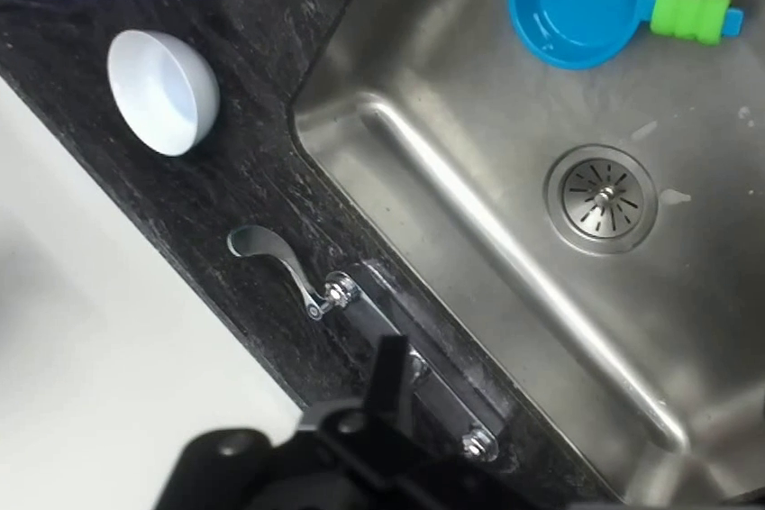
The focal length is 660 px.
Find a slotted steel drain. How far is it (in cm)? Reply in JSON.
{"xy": [601, 194], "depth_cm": 65.6}
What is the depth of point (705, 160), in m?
0.590
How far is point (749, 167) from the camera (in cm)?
57.3
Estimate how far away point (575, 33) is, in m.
0.567
